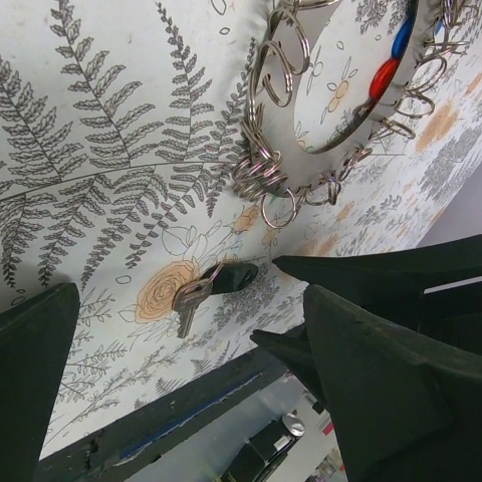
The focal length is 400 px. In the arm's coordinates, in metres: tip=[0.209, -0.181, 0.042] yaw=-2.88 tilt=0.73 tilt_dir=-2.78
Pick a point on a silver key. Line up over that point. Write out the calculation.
Silver key: at (196, 291)
Where the gripper would land: (140, 248)
Error right in the image: about 0.031 m
Error up in the image: about -0.055 m
Image right, in the arm's axes = (cos(yaw), sin(yaw)) = (cos(-2.88), sin(-2.88)) = (-0.966, -0.259)
Image up, in the arm's axes = (-sin(yaw), cos(yaw)) = (0.259, -0.966)
Move = error right * image right + error up * image up = 0.031 * (-0.966, -0.259) + (-0.055) * (0.259, -0.966) = (-0.044, 0.045) m
Target = tip + move = (0.209, -0.181) + (-0.044, 0.045) = (0.165, -0.136) m
Length of the move = sqrt((-0.044)^2 + 0.045^2) = 0.063 m
Lined up already (within 0.02 m)? 0.063 >= 0.02, so no
